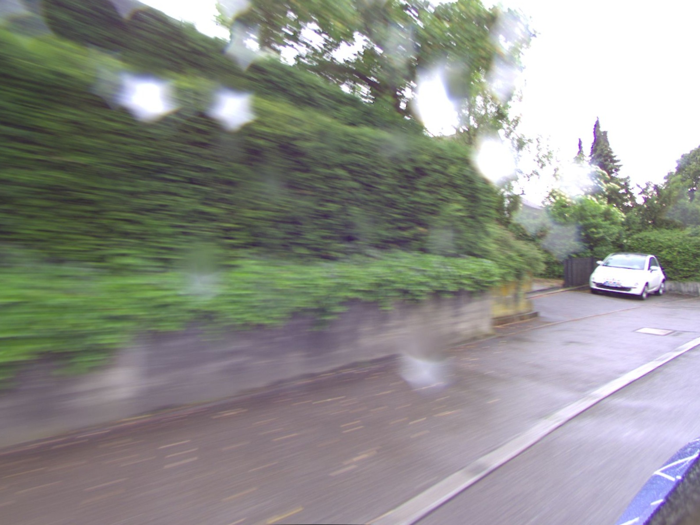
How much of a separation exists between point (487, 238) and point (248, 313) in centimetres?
568

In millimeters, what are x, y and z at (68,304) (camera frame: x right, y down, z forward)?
(-2285, 329, 3375)

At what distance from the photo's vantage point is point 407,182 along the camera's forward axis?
7381 millimetres

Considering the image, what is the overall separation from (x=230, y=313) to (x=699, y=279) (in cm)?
1966

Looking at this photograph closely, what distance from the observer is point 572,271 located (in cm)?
1628

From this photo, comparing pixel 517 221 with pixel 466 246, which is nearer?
pixel 466 246

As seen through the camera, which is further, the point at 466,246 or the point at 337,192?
the point at 466,246

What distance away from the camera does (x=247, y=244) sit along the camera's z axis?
5470 mm

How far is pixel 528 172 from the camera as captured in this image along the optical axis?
22693mm

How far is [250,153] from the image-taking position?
5029 mm

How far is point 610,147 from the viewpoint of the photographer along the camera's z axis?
44637 millimetres

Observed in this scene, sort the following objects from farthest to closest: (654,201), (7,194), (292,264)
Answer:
(654,201) → (292,264) → (7,194)

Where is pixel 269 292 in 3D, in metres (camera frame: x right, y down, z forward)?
(-0.89, 0.31, 4.72)

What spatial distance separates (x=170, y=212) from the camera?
14.4 ft

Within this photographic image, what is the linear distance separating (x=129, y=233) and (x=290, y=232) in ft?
7.13

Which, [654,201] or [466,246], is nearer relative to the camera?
[466,246]

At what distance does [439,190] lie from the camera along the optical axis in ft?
26.0

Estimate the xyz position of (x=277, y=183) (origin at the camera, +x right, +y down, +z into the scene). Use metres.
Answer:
(-0.92, -0.95, 5.43)

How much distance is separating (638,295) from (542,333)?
9.61 m

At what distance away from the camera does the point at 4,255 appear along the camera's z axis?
3.43m

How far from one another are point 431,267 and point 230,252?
3.14m

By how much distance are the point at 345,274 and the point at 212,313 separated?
1835 mm

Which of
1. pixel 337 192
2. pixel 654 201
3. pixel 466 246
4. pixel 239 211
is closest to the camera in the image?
pixel 239 211
